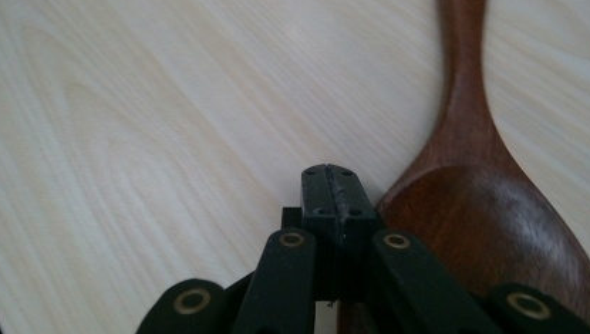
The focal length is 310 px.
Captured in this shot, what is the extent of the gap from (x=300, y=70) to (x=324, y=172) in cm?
5.6

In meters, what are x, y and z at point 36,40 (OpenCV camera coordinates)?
(-0.124, -0.061, 0.147)

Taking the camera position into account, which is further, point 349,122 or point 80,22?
point 80,22

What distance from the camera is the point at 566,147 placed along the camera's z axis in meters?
0.114

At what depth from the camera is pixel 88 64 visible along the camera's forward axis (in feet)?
0.464

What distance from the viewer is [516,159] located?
4.49 inches

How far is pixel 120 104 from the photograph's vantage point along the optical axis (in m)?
0.135

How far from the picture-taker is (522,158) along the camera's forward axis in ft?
0.375

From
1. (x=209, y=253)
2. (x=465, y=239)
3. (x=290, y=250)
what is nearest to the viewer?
(x=290, y=250)

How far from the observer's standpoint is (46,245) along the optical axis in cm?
12.2

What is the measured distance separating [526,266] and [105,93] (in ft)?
0.552

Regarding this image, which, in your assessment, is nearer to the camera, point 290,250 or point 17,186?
point 290,250

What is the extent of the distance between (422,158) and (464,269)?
35 mm

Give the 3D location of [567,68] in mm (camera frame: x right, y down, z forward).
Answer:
(108, -39, 121)

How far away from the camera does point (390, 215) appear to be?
0.092 meters

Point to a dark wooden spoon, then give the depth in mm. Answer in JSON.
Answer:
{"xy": [485, 209], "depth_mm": 88}

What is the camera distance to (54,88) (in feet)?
0.457

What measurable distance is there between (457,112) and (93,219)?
14.7 cm
